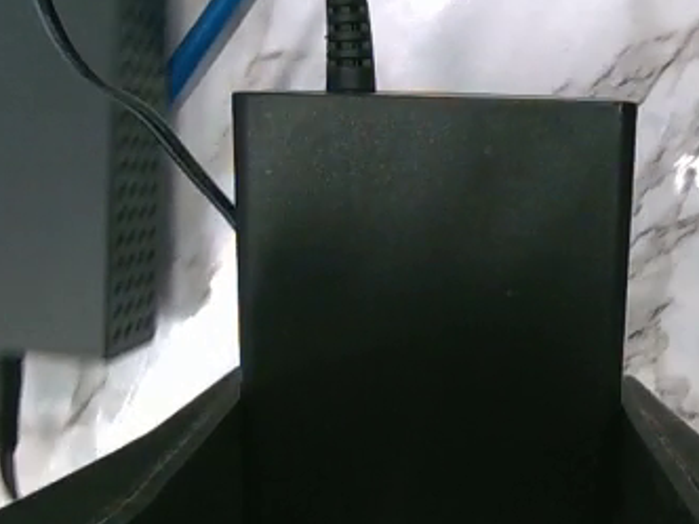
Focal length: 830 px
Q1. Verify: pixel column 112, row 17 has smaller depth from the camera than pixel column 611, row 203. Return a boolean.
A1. False

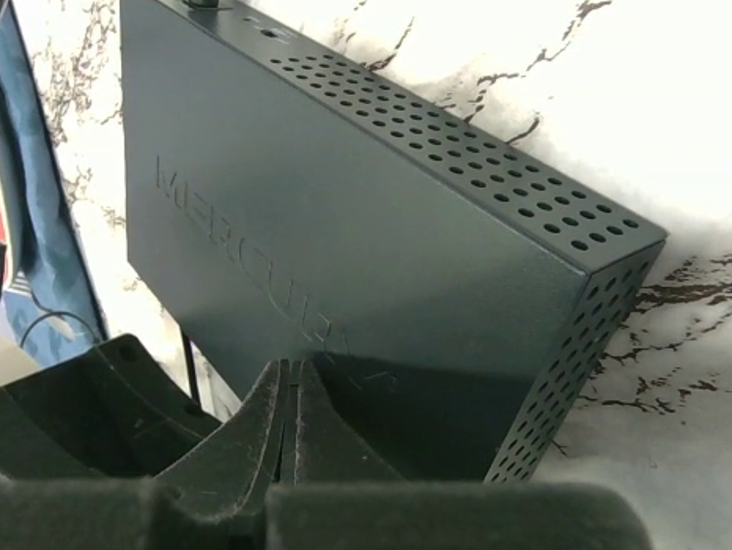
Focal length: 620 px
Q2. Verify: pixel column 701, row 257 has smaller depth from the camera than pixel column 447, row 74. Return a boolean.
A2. True

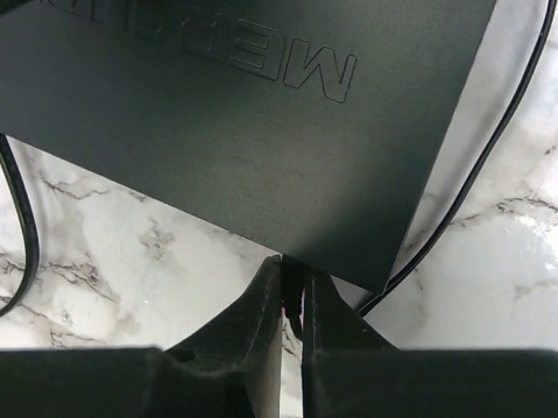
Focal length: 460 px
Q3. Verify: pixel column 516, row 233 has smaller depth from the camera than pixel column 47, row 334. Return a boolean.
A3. True

